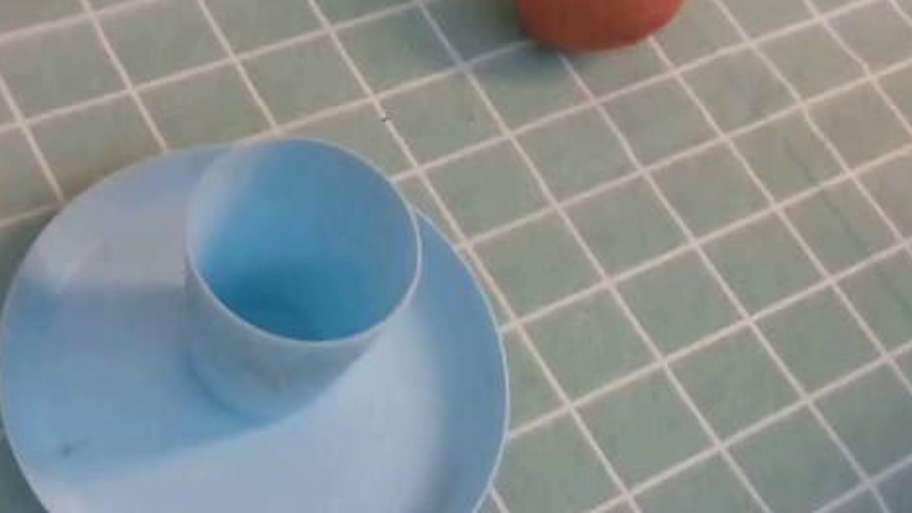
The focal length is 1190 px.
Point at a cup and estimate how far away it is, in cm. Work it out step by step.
Location: (292, 267)
Edges: (303, 139), (303, 404)
Size in pixels = 404 − 139 = 265 px
True size ≈ 9.3 cm
Distance from the camera = focal length × true size / size in pixels = 1190 × 9.3 / 265 = 41.8 cm
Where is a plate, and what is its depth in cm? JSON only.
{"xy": [382, 502], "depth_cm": 42.8}
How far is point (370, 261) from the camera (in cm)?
40.7
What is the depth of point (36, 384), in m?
0.415
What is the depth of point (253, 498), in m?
0.419
